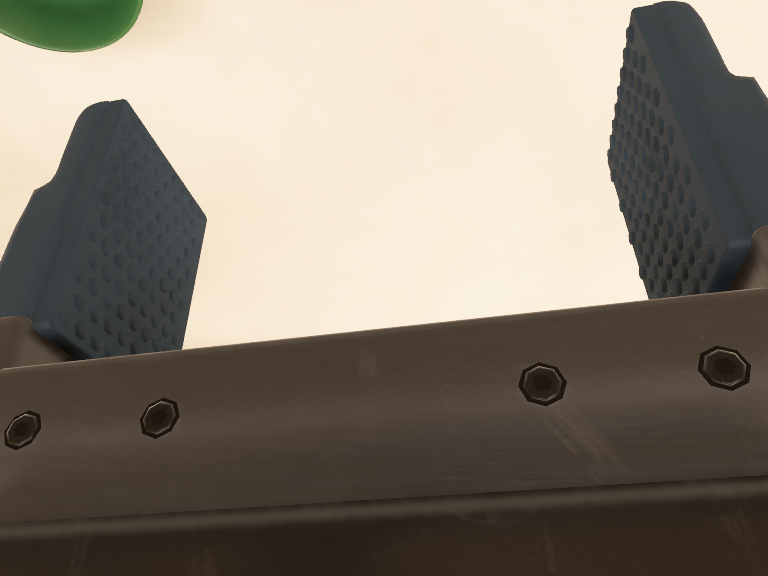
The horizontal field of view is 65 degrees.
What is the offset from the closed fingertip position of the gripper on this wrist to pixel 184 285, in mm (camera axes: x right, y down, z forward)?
(-43, 33, 5)

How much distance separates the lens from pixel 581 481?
57 millimetres

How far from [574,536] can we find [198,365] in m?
0.04

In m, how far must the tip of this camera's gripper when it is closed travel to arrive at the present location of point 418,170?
0.33

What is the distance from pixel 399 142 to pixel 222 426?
1.234 ft

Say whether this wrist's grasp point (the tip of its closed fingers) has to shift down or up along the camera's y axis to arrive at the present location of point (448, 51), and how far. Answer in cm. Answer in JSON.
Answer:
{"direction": "up", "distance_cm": 10.9}

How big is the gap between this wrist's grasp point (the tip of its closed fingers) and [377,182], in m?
0.33

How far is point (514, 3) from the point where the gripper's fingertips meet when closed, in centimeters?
25.7

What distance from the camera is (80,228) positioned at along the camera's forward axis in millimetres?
101

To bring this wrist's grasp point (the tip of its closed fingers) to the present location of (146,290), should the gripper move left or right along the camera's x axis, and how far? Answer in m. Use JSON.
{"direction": "left", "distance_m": 0.046}

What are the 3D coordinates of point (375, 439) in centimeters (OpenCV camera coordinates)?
(-0.1, 1.6, 6.3)

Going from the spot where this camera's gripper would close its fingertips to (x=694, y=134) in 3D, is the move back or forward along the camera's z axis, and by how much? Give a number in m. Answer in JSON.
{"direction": "back", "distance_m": 0.041}

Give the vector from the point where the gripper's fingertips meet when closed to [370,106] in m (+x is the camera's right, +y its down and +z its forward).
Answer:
(-0.008, -0.086, 0.270)

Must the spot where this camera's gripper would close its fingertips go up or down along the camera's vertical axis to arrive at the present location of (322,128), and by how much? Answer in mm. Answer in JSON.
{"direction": "up", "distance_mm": 76}

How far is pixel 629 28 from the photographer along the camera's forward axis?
10.5 centimetres

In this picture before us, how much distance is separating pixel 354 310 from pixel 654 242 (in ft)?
1.68

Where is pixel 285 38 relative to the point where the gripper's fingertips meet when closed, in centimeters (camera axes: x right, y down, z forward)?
(-5.7, -11.4, 22.8)

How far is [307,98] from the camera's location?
391 millimetres

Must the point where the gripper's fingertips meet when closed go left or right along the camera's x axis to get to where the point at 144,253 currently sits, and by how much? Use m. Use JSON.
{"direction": "left", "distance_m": 0.047}

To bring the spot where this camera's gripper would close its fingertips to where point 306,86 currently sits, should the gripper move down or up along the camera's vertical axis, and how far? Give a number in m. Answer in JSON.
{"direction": "up", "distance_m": 0.095}
